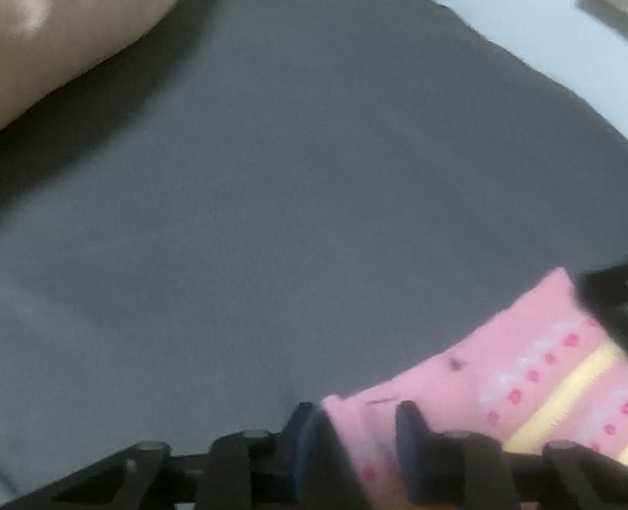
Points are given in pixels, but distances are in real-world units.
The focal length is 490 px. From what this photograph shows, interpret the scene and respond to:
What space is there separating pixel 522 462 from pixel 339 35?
0.45 m

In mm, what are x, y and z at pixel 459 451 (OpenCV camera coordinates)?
(30, 41, 92)

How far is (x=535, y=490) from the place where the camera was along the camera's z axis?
0.271ft

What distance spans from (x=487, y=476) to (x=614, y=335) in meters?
0.20

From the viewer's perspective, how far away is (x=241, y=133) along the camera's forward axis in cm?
29.1

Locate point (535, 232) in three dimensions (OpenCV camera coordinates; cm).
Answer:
(13.9, -1.6, 28.3)

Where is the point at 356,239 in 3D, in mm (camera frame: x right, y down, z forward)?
(22, -8, 245)

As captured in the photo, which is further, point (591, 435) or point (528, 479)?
point (591, 435)

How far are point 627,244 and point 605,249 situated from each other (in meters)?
0.03

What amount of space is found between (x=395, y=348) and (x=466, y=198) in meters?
0.13

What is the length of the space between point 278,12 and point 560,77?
0.34 metres

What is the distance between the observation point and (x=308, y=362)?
0.615 feet

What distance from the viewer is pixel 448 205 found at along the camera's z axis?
28.2 cm

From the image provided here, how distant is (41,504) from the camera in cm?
6.2

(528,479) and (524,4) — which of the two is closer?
(528,479)

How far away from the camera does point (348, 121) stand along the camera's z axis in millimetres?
327

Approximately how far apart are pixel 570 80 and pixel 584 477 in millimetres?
561

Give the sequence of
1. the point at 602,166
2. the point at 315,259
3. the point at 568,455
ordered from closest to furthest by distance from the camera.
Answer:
the point at 568,455 < the point at 315,259 < the point at 602,166

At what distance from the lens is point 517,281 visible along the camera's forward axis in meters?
0.25

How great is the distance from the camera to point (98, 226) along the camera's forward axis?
0.21 meters

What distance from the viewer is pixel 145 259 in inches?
8.13

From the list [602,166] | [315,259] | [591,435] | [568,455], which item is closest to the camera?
[568,455]

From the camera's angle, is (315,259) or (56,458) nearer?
(56,458)
